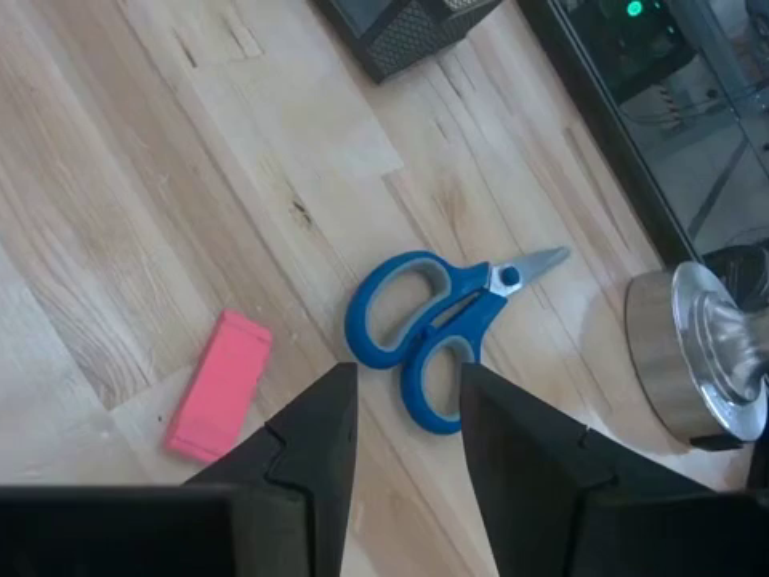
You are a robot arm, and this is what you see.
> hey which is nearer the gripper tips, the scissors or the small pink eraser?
The small pink eraser.
